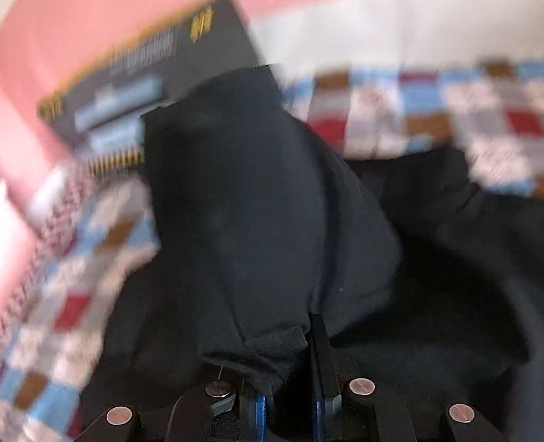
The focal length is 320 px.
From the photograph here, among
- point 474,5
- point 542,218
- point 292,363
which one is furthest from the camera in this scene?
point 474,5

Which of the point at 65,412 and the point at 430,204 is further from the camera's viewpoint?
the point at 65,412

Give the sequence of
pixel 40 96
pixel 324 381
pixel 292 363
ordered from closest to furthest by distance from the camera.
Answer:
pixel 324 381
pixel 292 363
pixel 40 96

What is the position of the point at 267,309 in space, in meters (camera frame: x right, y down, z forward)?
(-0.002, 0.028, 0.099)

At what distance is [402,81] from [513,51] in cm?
23.5

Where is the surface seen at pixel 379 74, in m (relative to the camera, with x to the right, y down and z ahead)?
(0.176, -0.247, 0.484)

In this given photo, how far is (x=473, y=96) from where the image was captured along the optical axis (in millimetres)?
389

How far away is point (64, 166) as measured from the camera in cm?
100.2

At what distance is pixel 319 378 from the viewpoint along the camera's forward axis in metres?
0.076

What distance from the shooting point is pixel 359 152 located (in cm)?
39.0

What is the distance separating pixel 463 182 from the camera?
8.97 inches

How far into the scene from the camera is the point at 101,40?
609mm

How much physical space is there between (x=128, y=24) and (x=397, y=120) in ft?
1.944

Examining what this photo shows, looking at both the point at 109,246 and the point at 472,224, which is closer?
the point at 472,224

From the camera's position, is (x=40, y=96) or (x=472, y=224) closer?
(x=472, y=224)

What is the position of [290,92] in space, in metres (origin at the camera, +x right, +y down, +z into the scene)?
(0.031, -0.231, 0.554)

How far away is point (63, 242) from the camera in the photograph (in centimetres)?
53.1

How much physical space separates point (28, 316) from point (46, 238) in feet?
0.684

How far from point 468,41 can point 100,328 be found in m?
0.711

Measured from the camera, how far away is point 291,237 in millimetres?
110

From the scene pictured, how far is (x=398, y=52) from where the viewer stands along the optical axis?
48.7 cm

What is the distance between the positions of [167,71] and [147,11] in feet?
0.987
